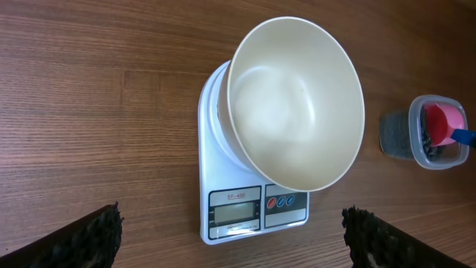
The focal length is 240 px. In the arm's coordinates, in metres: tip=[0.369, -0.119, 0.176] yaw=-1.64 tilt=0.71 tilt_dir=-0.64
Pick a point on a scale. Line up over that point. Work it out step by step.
Scale: at (252, 212)
Spot straight below the gripper: (164, 183)
Gap right in the picture: about 0.102 m
Gap up in the picture: about -0.035 m
Picture right, in the arm's axes = (cos(yaw), sin(yaw)) = (cos(-1.64), sin(-1.64)) = (-0.069, -0.998)
Picture up, in the arm's axes = (-sin(yaw), cos(yaw)) = (0.998, -0.069)
Move = gap right * picture right + gap up * picture up = 0.102 * (-0.069, -0.998) + (-0.035) * (0.998, -0.069) = (-0.042, -0.099) m
Target = tip + move = (0.369, -0.119) + (-0.042, -0.099) = (0.327, -0.218) m
Distance to move = sqrt((-0.042)^2 + (-0.099)^2) = 0.108 m
Lined up before the move (within 0.02 m)? 0.108 >= 0.02, so no
